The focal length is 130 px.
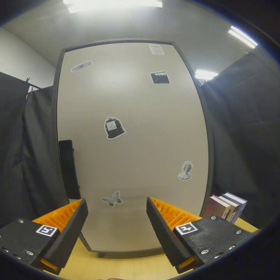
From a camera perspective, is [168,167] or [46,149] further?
[46,149]

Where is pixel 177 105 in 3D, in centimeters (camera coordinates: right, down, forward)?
(8.4, -8.5, 26.6)

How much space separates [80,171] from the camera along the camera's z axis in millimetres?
238

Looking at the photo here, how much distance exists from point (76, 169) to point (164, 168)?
0.608 ft

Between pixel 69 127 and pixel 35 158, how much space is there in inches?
34.69

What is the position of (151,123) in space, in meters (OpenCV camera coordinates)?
(0.024, -0.039, 0.260)

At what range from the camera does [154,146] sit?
0.846ft

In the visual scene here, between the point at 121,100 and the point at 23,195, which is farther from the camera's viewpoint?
the point at 23,195

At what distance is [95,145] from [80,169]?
0.218 feet

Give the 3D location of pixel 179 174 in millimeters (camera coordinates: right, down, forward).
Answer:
(88, 84, 259)

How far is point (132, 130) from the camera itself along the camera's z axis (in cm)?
25.6

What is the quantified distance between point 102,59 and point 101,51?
1.98 inches

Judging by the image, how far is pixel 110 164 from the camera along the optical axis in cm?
24.7

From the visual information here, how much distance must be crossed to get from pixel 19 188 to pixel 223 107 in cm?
168.4

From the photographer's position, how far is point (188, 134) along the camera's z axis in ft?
0.867

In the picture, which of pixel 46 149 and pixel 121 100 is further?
pixel 46 149

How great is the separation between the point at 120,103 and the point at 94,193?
22.6 centimetres

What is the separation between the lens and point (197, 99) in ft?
0.885

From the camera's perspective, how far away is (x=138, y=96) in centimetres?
26.1

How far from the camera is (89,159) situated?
242 mm

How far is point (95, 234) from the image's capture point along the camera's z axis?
0.228m
